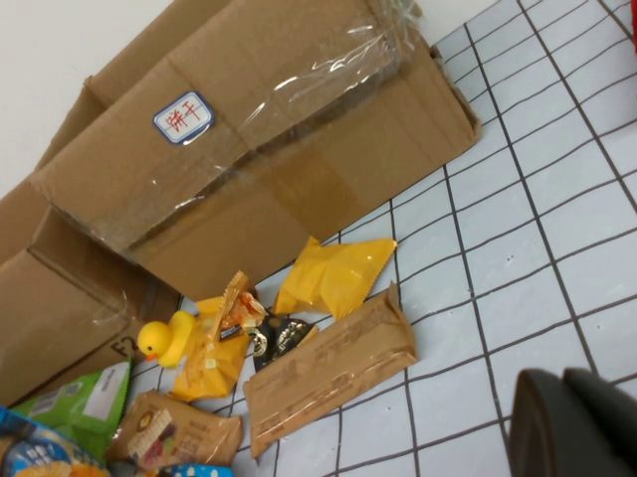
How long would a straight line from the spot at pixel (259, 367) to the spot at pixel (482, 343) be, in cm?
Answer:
approx. 16.4 centimeters
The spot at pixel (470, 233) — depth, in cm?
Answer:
approx. 40.3 centimeters
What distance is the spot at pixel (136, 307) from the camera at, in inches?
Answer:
approx. 20.7 inches
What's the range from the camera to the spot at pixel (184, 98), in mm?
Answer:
approx. 401 millimeters
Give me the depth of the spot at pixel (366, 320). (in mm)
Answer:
approx. 382 millimeters
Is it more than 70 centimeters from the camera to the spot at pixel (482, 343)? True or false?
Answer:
false
